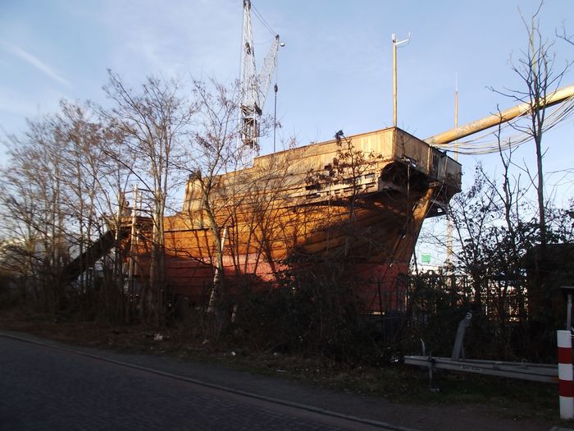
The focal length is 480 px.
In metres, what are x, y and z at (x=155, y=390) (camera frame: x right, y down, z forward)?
(-2.07, 2.75, 7.52)

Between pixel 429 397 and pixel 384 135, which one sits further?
pixel 384 135

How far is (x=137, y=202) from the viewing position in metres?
16.6

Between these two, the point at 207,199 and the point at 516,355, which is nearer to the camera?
the point at 516,355

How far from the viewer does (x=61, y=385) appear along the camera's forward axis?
7602mm

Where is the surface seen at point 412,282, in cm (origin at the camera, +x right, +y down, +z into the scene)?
(227, 122, 864)

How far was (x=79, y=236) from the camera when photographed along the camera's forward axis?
18.8 meters

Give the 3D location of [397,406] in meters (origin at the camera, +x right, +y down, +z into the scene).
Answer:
(1.53, 2.65, 6.62)

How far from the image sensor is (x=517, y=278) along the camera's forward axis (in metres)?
7.99

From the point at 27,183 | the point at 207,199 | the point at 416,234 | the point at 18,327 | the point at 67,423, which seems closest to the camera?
the point at 67,423

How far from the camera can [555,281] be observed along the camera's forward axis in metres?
7.39

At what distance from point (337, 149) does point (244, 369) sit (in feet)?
21.0

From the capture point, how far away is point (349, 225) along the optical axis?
10.9 meters

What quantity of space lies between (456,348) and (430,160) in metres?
9.42

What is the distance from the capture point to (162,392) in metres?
7.36

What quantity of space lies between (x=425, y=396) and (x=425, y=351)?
1.04m

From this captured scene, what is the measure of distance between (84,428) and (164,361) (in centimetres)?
509

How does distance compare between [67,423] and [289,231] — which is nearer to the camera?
[67,423]

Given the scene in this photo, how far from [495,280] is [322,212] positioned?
6090 millimetres

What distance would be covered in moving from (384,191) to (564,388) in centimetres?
916

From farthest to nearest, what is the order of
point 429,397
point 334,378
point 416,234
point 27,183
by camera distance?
1. point 27,183
2. point 416,234
3. point 334,378
4. point 429,397

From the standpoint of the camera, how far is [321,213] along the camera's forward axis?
13.6m

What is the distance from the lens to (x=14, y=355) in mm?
10641
